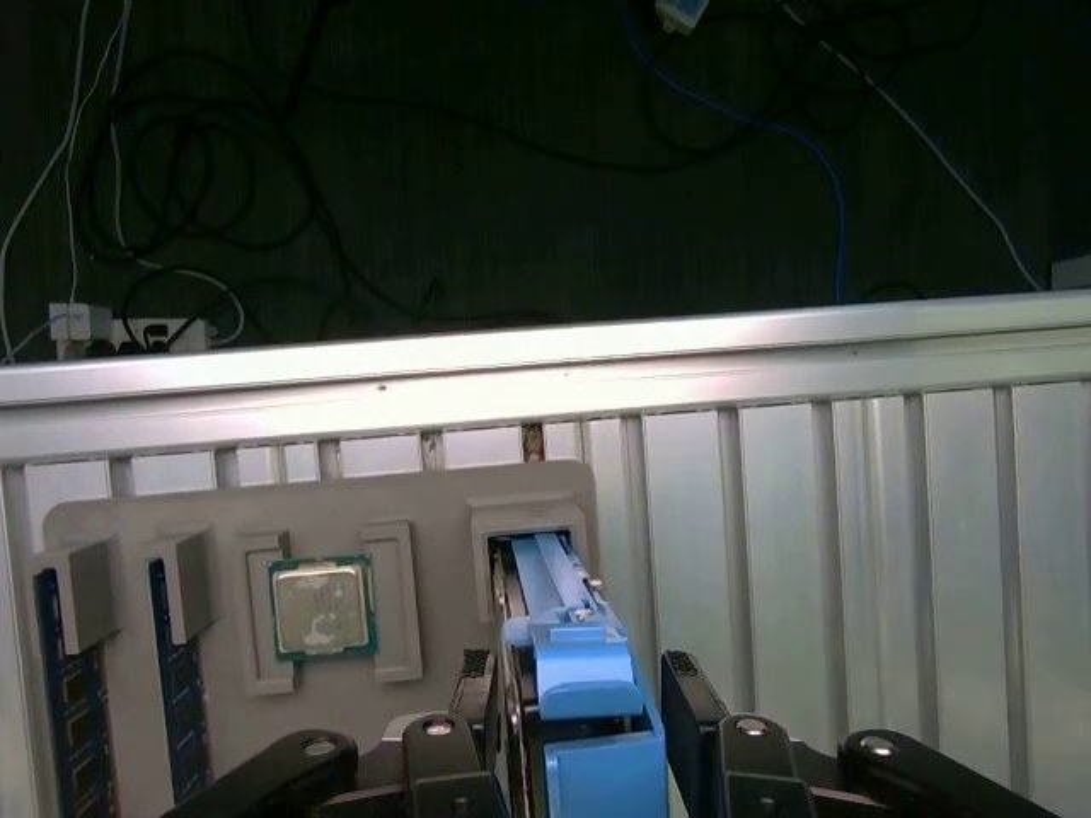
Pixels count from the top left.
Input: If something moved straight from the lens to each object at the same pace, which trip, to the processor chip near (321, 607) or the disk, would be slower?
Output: The processor chip.
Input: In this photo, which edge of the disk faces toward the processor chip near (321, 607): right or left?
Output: Left.
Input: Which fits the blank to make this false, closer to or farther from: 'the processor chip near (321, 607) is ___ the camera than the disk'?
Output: Closer to.
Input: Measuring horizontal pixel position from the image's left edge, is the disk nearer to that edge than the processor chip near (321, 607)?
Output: No.
